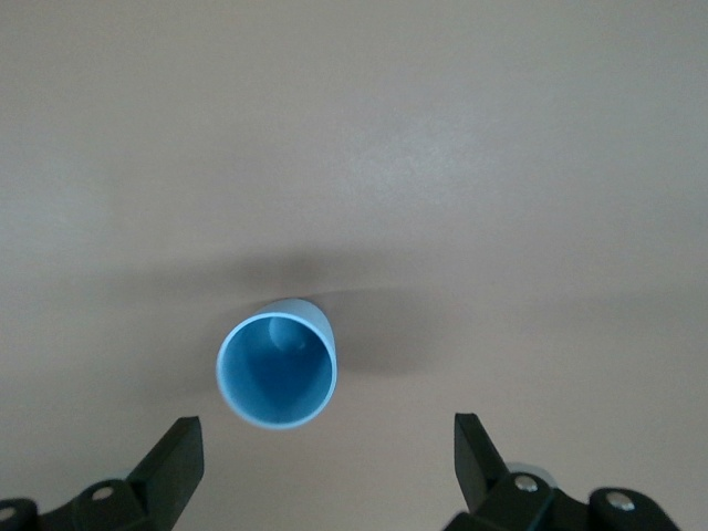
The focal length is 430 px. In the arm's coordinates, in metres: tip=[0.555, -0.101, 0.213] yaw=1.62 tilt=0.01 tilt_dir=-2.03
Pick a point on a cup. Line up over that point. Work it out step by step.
Cup: at (277, 362)
Going straight down, the gripper lands at: (343, 308)
Gap right in the image ≈ -0.057 m
Gap up in the image ≈ -0.042 m
Image right, in the arm's axes = (cos(yaw), sin(yaw)) = (cos(1.62), sin(1.62)) = (-0.049, 0.999)
Image up, in the arm's axes = (-sin(yaw), cos(yaw)) = (-0.999, -0.049)
Move = gap right × image right + gap up × image up = -0.057 × (-0.049, 0.999) + (-0.042) × (-0.999, -0.049) = (0.045, -0.055) m
New position = tip + move = (0.555, -0.101) + (0.045, -0.055) = (0.600, -0.156) m
Length of the move = √(0.045² + (-0.055)²) = 0.071 m
Lined up to begin with (within 0.02 m)? 0.071 ≥ 0.02, so no
